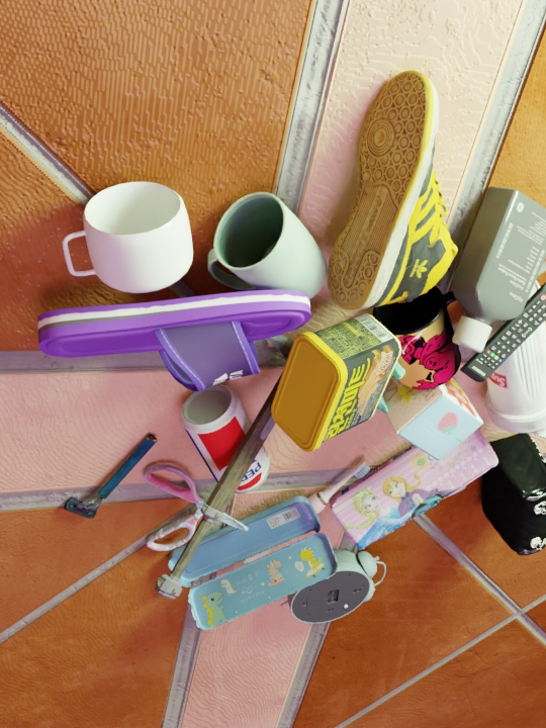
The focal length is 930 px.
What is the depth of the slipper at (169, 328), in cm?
92.5
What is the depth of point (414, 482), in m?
1.24
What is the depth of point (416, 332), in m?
1.03
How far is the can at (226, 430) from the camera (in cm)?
108.2
